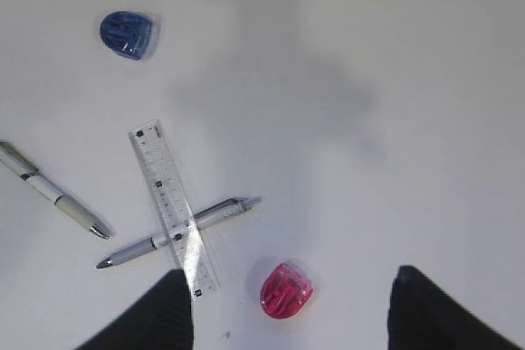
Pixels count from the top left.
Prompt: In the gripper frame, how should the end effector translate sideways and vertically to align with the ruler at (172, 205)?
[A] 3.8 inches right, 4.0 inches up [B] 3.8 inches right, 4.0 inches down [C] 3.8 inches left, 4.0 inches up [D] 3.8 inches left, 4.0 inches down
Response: [D] 3.8 inches left, 4.0 inches down

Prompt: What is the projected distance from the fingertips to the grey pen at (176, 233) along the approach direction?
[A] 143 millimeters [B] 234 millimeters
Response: [B] 234 millimeters

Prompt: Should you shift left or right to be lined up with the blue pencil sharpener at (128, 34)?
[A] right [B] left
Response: [B] left

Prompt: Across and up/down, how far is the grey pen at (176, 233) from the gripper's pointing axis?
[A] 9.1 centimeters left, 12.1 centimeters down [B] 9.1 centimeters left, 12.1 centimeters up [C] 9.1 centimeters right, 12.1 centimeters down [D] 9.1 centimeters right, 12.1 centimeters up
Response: [A] 9.1 centimeters left, 12.1 centimeters down

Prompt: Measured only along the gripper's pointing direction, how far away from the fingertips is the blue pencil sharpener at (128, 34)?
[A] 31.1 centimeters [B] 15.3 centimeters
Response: [A] 31.1 centimeters

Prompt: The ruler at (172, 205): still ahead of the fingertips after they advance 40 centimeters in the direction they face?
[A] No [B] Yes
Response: [A] No

